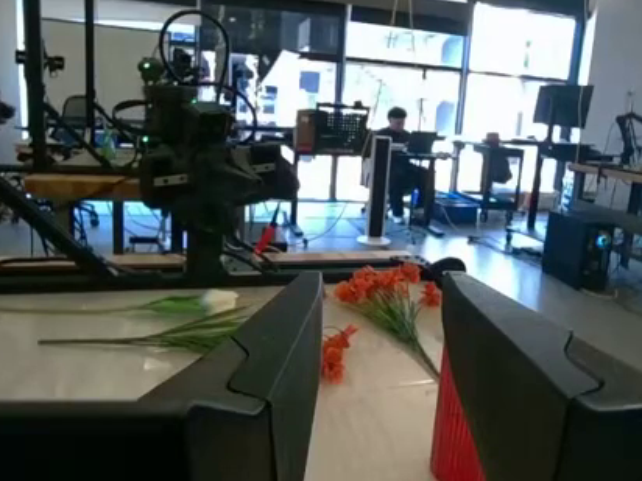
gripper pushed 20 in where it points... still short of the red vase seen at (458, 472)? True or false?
False.
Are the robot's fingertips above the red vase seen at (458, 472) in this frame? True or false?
True.
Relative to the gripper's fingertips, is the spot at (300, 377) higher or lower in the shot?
Lower.
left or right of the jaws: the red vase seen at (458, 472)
Right.
